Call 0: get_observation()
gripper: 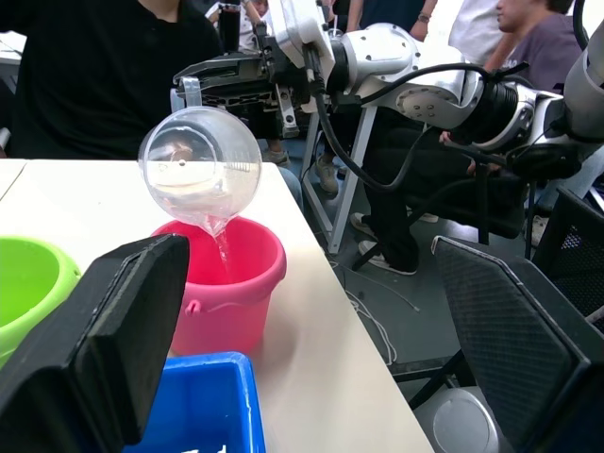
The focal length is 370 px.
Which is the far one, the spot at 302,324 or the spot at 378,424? the spot at 302,324
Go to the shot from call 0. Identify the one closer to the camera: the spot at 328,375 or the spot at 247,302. the spot at 247,302
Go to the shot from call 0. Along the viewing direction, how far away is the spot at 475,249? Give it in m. 0.082 meters
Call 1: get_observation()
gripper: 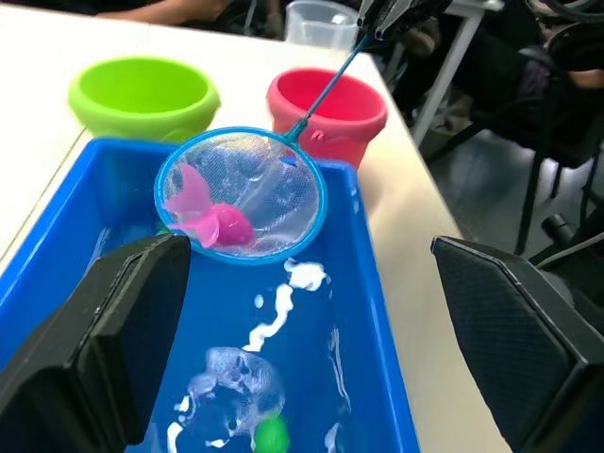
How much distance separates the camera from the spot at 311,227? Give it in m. 0.177 meters
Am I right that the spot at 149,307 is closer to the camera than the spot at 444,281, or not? yes
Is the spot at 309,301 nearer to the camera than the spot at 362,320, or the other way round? the spot at 362,320
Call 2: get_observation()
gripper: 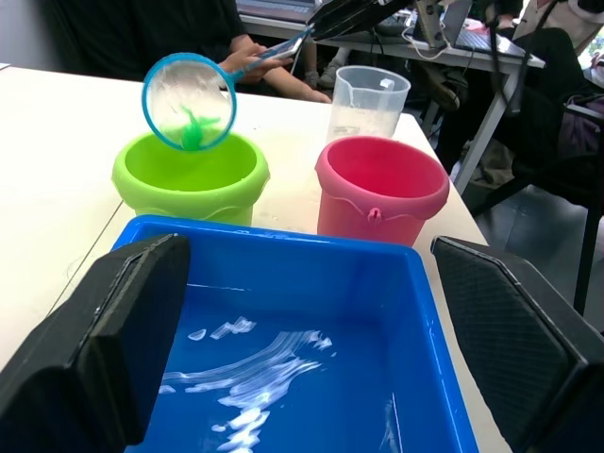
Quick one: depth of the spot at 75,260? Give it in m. 0.311 meters
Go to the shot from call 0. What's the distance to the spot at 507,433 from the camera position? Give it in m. 0.070 meters
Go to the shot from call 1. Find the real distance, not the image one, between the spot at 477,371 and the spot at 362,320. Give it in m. 0.128 meters
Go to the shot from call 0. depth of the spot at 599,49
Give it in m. 0.256 meters
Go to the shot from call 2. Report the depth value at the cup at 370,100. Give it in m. 0.440 meters
